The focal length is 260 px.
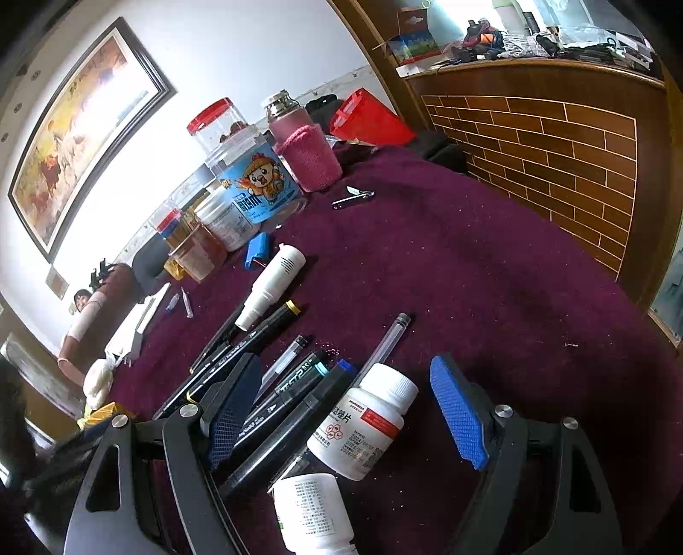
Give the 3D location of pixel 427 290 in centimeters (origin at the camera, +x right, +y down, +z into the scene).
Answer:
(6.0, 0.1, 18.2)

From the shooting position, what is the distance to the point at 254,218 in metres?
0.40

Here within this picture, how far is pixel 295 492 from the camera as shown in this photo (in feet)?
0.30

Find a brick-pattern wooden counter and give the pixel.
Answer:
(554, 150)

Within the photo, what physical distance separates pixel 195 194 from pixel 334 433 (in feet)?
5.64

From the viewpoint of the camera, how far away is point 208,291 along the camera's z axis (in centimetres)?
38.8

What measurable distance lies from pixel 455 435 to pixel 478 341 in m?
0.07

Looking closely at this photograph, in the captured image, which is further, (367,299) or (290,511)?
(367,299)

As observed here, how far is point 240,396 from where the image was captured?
0.09 meters

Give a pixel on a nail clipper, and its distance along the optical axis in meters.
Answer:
(354,198), 0.326 meters

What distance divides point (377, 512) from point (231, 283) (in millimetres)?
343

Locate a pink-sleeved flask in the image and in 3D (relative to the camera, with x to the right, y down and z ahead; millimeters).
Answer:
[303, 145], at (-62, -224, 363)

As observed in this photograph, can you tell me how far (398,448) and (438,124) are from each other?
126.8cm

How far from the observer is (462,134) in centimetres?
84.4

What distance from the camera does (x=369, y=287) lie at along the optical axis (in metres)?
0.21

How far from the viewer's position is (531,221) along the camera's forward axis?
0.530ft

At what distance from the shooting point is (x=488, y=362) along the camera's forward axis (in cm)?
12.4

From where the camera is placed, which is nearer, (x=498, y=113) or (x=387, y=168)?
(x=387, y=168)

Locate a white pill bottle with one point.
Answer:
(363, 423)

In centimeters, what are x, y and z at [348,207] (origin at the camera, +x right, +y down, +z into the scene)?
(0.7, -10.5, 32.7)

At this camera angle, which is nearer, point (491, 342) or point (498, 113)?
point (491, 342)
